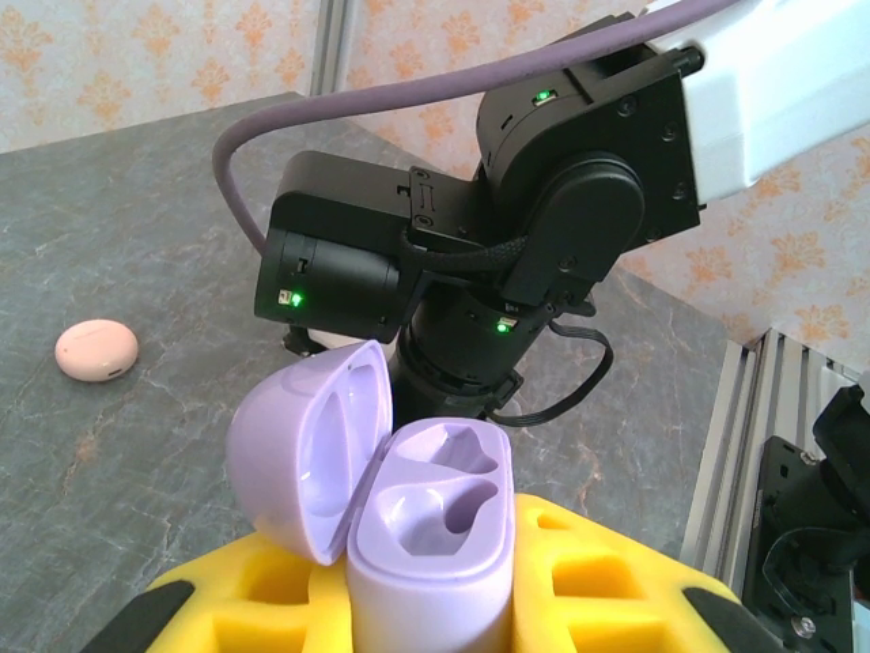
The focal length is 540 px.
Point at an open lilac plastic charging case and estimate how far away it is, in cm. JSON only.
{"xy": [434, 516], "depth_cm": 7.5}
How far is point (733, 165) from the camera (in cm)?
17.1
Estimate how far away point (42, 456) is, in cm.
31.9
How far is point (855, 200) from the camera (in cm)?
56.3
